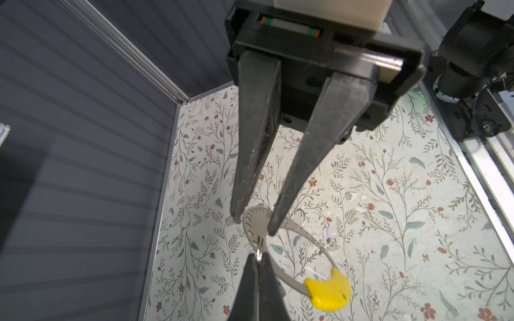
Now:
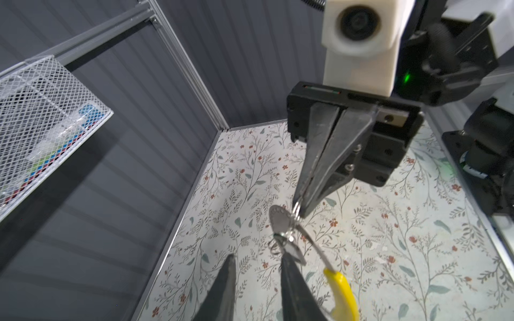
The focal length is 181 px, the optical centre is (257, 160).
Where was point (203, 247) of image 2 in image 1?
[190, 235]
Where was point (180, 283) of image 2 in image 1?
[175, 275]
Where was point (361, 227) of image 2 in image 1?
[340, 180]
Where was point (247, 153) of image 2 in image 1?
[214, 125]
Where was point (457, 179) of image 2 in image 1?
[430, 109]
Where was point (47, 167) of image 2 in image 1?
out of view
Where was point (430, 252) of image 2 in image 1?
[406, 191]
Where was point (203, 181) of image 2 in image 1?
[174, 167]
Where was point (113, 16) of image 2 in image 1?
out of view
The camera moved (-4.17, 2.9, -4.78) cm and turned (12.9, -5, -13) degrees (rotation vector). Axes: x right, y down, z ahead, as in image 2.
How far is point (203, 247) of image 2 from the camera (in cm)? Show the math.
In image 1: (190, 235)
Lens distortion: small, but non-square pixels can throw off triangulation
Depth by eye ≈ 49.9 cm
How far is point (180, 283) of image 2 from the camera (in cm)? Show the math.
In image 1: (175, 275)
Lens distortion: small, but non-square pixels can throw off triangulation
Depth by eye ≈ 46.0 cm
